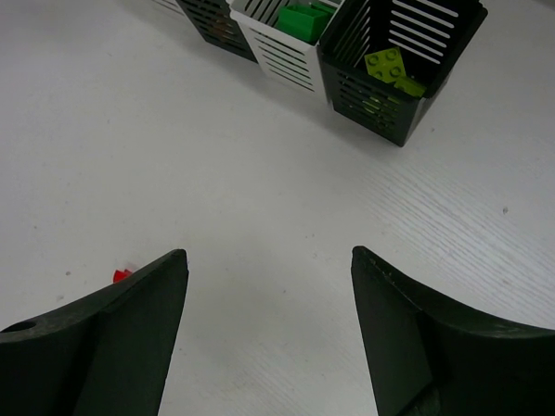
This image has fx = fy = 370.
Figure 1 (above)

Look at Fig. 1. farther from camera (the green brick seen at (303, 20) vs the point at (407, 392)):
the green brick seen at (303, 20)
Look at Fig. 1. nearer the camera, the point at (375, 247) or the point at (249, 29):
the point at (249, 29)
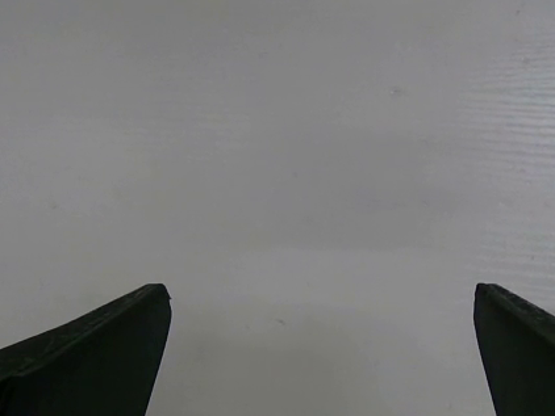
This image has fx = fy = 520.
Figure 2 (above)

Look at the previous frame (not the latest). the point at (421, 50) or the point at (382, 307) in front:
the point at (382, 307)
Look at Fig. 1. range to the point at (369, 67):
328 millimetres
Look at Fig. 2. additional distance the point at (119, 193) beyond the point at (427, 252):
47 millimetres
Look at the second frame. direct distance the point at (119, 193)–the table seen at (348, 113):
129 millimetres
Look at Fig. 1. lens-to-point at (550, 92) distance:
310 millimetres
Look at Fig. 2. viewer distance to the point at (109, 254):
288 millimetres
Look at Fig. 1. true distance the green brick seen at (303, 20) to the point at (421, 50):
104 millimetres
